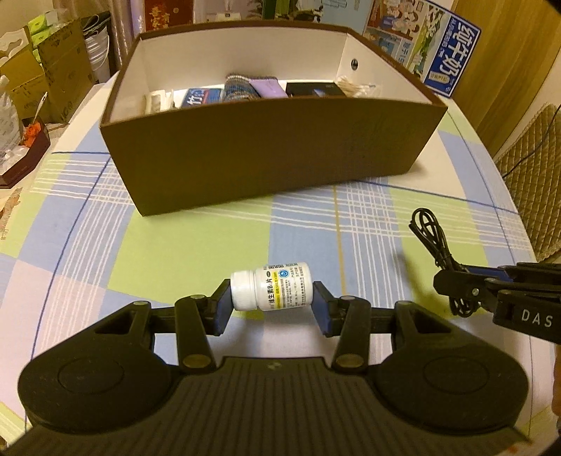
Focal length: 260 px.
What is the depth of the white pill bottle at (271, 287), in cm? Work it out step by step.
True size ≈ 2.6 cm
Endpoints: (269, 266), (274, 310)
Apparent size = sqrt((274 - 269)^2 + (310 - 266)^2) = 44 px
Depth = focal length * true size / apparent size = 260 * 2.6 / 44 = 15.4 cm
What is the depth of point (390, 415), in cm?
4.0
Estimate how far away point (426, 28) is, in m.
0.38
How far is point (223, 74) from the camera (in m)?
0.38
